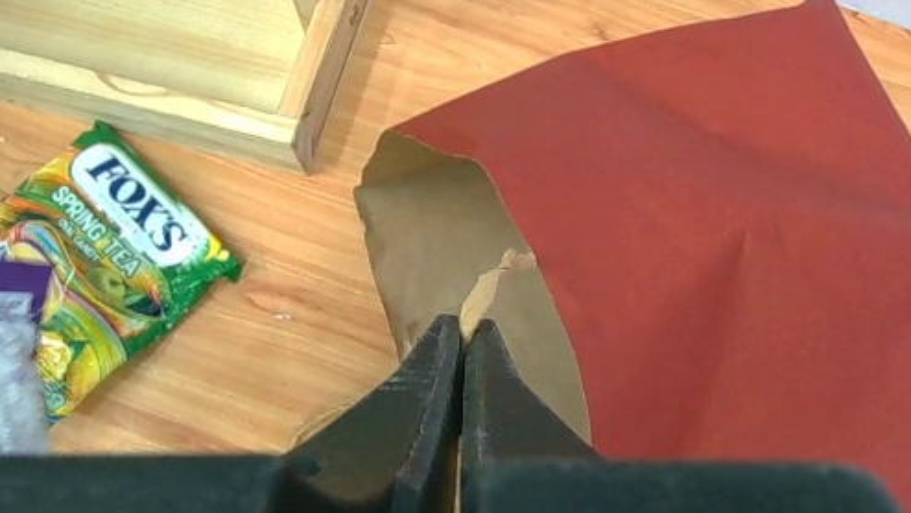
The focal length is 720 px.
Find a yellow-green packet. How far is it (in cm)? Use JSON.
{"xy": [130, 255], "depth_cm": 42.0}
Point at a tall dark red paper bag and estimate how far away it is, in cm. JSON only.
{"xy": [766, 283], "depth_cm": 44.4}
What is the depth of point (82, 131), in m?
0.466
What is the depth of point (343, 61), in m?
0.476
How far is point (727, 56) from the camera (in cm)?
50.2
